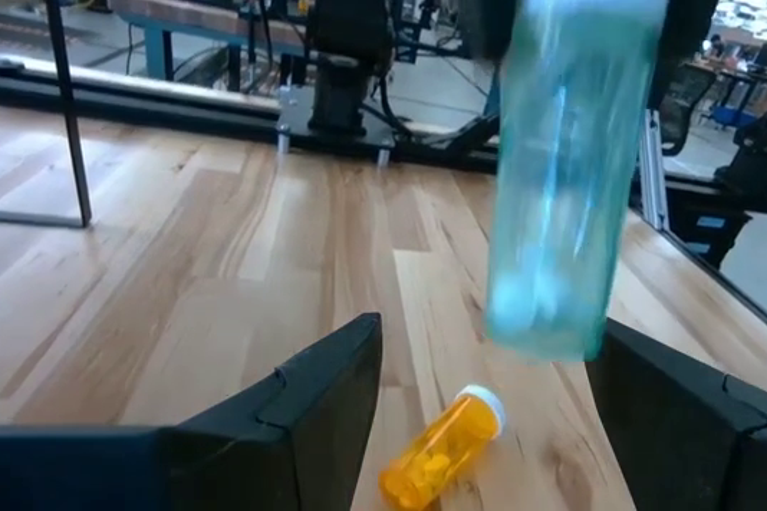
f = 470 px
Question: Centring the pale green bottle at (x=563, y=181) horizontally in the frame: does it need to travel right or left?
Answer: left

Question: Which side of the image would the pale green bottle at (x=563, y=181) move toward on its way to the orange bottle at (x=445, y=452), the left or the right?
Answer: left

Question: The pale green bottle at (x=563, y=181) doesn't move, so does the orange bottle at (x=445, y=452) have to travel farther from the camera or closer to the camera to get to it?
Answer: closer

